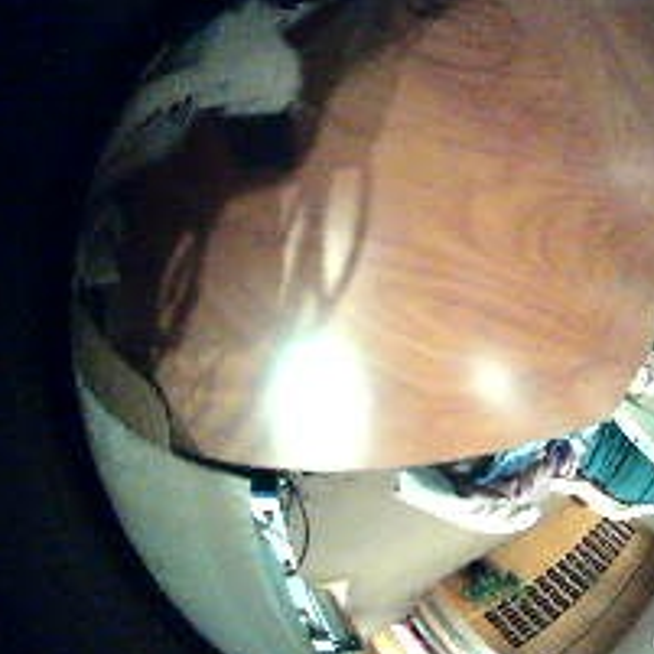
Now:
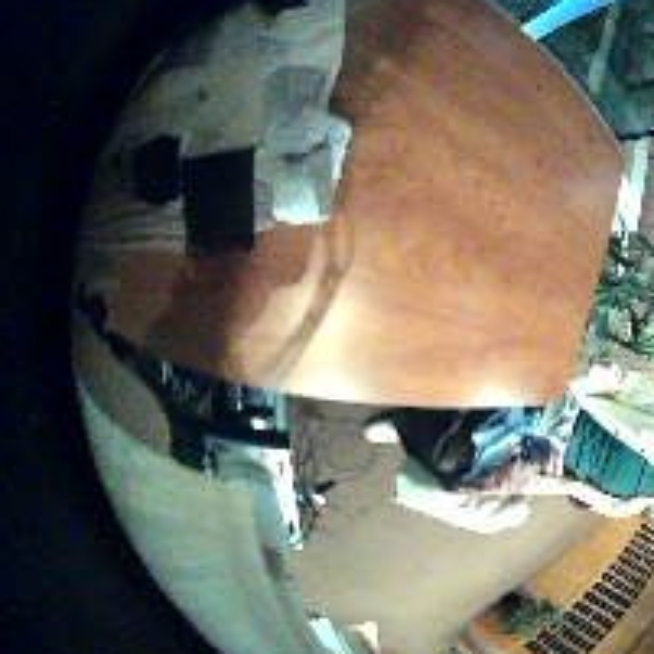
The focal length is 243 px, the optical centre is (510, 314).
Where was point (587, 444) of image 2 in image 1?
[603, 446]
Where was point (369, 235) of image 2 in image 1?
[457, 153]
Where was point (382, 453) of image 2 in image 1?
hidden
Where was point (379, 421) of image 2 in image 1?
hidden
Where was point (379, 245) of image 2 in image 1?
[473, 181]
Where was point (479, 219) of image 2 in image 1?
[620, 180]
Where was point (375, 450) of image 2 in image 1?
hidden
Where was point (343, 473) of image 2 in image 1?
hidden
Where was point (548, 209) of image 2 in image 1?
out of view
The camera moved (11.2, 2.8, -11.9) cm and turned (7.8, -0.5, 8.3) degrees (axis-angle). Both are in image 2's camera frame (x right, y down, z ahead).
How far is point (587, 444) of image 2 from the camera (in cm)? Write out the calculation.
Match in image 1: (603, 446)
Lens distortion: too large to triangulate
Estimated depth ≈ 78.3 cm
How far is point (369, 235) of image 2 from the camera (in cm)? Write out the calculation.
Match in image 1: (457, 153)
Lens distortion: too large to triangulate
Estimated depth ≈ 21.7 cm
